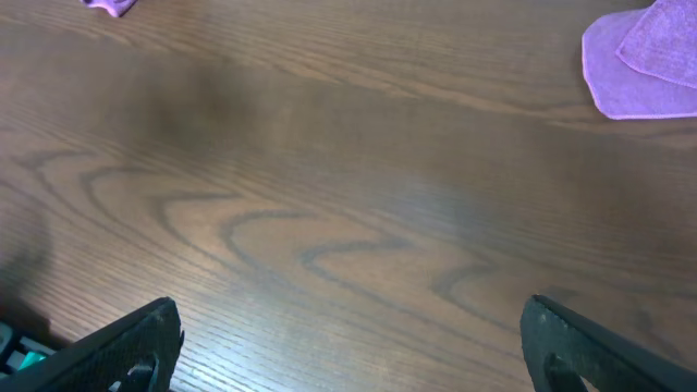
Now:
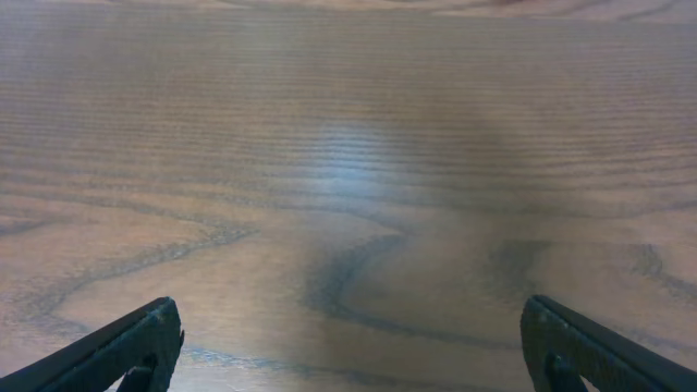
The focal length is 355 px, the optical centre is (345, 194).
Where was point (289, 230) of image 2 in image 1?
[427, 248]
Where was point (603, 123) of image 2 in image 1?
[645, 227]
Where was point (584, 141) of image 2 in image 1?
[625, 236]
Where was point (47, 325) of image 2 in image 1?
[307, 266]
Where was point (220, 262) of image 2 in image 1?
[390, 257]
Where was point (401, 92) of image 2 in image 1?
[509, 178]
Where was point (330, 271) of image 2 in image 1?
[446, 276]
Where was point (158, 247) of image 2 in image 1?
[359, 241]
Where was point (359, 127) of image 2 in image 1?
[478, 197]
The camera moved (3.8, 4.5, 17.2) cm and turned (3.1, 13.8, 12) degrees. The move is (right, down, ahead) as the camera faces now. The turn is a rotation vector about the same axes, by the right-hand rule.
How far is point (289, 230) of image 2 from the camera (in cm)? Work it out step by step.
In image 1: (427, 248)
Lens distortion: small
With the camera's turn undone = (427, 248) rotated by (-3.1, -13.8, -12) degrees = (352, 257)
Parallax in x = 352 - 289 = 63 px
Pixels from centre = 352 - 345 = 7 px
Depth = (focal length * move right - pixels from centre * move ahead) / parallax = (355 * 3.8 - 7 * 17.2) / 63 = (1349 - 120.4) / 63 = 1228.6 / 63 = 19.5 cm
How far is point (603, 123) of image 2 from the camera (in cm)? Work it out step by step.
In image 1: (645, 227)
Lens distortion: small
With the camera's turn undone = (645, 227) rotated by (-3.1, -13.8, -12) degrees = (524, 194)
Parallax in x = 524 - 603 = -79 px
Pixels from centre = 524 - 345 = 179 px
Depth = (focal length * move right - pixels from centre * move ahead) / parallax = (355 * 3.8 - 179 * 17.2) / (-79) = (1349 - 3078.8) / (-79) = -1729.8 / (-79) = 21.9 cm
